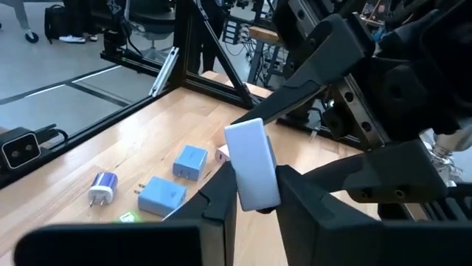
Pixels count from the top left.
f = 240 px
### In this image, is the blue block at (189, 163) narrower than 0.022 m?
(1) Yes
(2) No
(2)

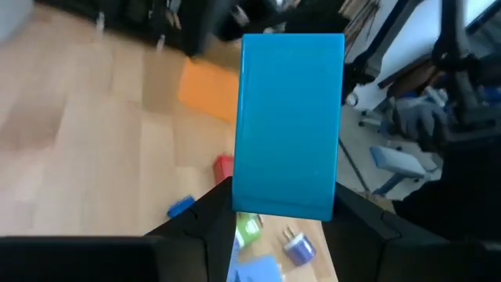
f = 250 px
### In this image, is the bright blue block at (291, 71) narrower than 0.06 m?
(1) Yes
(2) No
(1)

